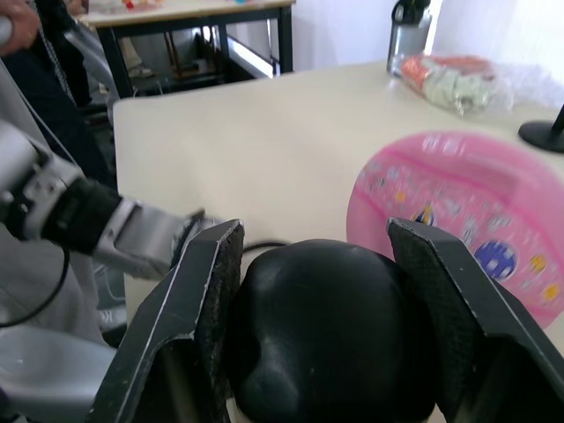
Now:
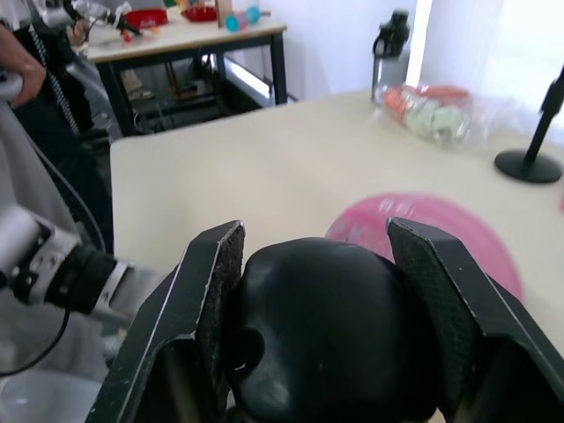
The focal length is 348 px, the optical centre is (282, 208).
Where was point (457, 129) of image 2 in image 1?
[480, 96]
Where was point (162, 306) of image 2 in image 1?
on the gripper
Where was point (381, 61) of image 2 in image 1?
[399, 27]
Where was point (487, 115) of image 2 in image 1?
[513, 82]
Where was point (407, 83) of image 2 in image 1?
[426, 52]
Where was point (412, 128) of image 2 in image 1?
[431, 97]
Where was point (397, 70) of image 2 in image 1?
[417, 38]
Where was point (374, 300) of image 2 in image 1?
on the gripper
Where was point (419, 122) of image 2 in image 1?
[440, 90]
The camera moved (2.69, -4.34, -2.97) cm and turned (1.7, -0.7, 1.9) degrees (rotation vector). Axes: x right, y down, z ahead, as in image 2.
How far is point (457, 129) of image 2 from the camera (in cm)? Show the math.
Same point in image 1: (480, 96)
Lens distortion: small
With the camera's turn undone = (480, 96) rotated by (-1.7, 0.7, -1.9) degrees = (480, 100)
Disparity in y = 100 − 129 = -29 px
Pixels from centre = 100 − 208 = -108 px
Depth = (focal length × move down − pixels from centre × move ahead) ÷ disparity = (348 × (-4.34) − (-108) × (-2.97)) ÷ (-29) = (-1510.32 − 320.76) ÷ (-29) = -1831.08 ÷ (-29) = 63.1 cm
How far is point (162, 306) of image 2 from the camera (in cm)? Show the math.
Same point in image 1: it moves with the camera, so can't triangulate
Depth ≈ 6.1 cm
